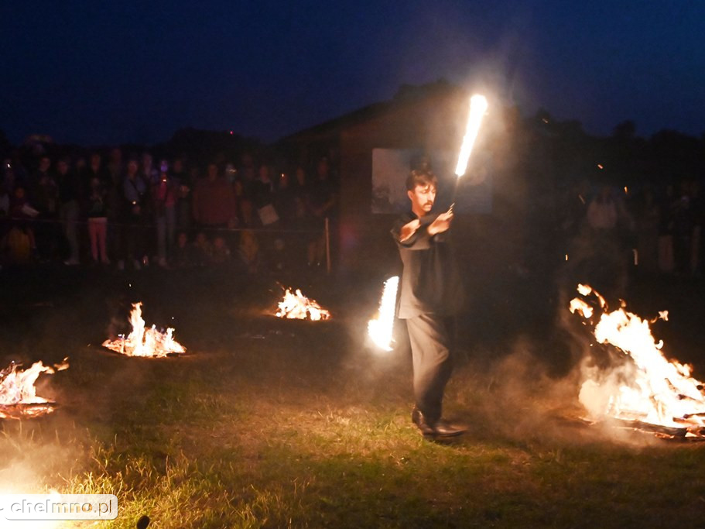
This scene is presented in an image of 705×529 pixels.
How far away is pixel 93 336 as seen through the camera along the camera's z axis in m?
10.8

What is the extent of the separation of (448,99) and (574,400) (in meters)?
11.8

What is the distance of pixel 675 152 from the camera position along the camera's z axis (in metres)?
35.0

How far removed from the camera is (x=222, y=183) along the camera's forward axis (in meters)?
17.6

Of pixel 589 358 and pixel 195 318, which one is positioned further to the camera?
pixel 195 318

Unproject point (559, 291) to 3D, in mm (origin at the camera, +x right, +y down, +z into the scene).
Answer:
(4098, 537, 16906)

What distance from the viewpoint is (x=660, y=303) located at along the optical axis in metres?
15.7

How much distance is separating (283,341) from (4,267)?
7.15 metres

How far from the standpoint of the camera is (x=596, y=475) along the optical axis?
19.9 feet

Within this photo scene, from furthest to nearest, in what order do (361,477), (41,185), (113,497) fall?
(41,185) > (361,477) > (113,497)

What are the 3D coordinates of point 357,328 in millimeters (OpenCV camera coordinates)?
(67, 926, 12312)

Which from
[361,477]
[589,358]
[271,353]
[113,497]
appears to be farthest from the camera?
[271,353]

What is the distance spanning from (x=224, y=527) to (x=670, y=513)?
2784mm

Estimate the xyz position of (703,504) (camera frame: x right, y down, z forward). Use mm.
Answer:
(2275, 1554, 5514)

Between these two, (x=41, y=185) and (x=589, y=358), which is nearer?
(x=589, y=358)

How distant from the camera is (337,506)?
17.8 ft

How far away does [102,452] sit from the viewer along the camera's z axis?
6131mm

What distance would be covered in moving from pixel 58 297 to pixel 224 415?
743 cm

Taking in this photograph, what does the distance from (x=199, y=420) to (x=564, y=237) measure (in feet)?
44.3

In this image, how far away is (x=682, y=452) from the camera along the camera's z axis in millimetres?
6559

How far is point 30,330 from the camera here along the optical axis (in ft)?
36.6

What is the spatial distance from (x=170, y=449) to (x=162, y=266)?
1127 centimetres

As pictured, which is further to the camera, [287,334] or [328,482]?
[287,334]
